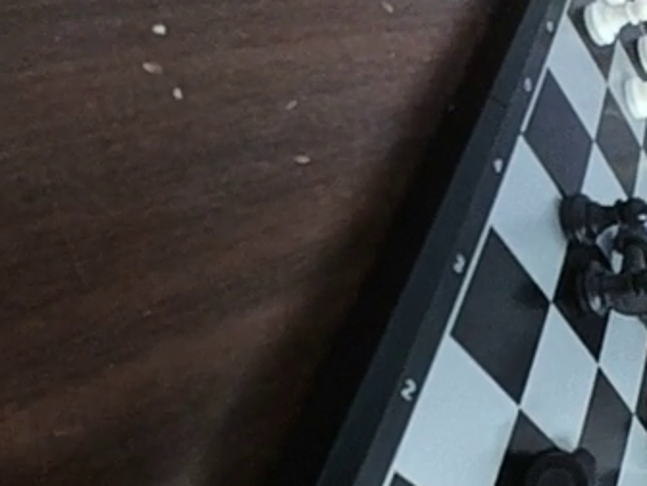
What depth does the camera see the point at (x=307, y=230) at? -> 135 millimeters
What distance is there between the point at (x=74, y=479) and the point at (x=322, y=80)? -> 97 millimeters
What's the distance from my viewpoint to the point at (x=193, y=371)? -> 113 millimeters
farther from camera: the point at (x=638, y=388) than the point at (x=74, y=479)? -> yes
Tell me by how much the point at (x=567, y=319) is farther from the camera than the point at (x=226, y=149). -> 48 millimeters
Work out how far the point at (x=322, y=80) is from the camera's viewpoint. -> 144 millimeters
From the point at (x=193, y=371), how far is the point at (x=638, y=388)? -> 158 millimeters
